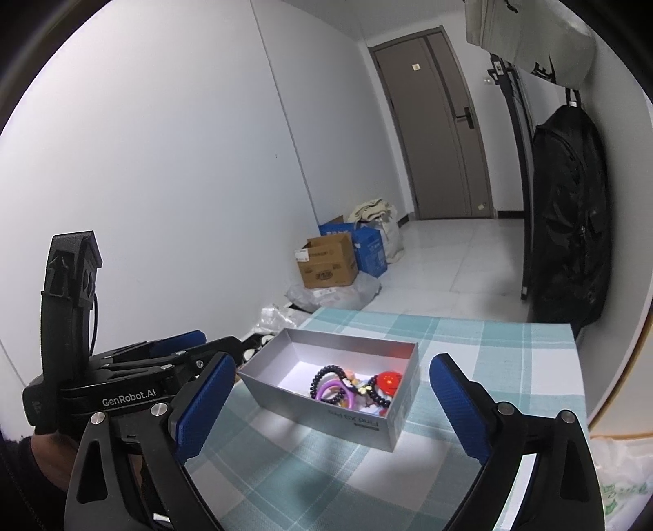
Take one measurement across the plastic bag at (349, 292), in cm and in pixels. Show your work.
Actual size ≈ 46.3 cm
Opposite edges: (294, 303), (380, 287)
Apparent size = sqrt((380 - 294)^2 + (303 - 287)^2) = 87 px
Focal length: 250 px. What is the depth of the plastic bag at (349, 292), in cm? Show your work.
Depth = focal length * actual size / apparent size = 250 * 46.3 / 87 = 133.0 cm
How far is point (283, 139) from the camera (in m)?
1.205
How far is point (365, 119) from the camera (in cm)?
185.8
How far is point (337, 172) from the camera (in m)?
1.598
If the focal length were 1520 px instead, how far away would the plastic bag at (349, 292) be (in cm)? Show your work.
Depth = focal length * actual size / apparent size = 1520 * 46.3 / 87 = 808.9 cm
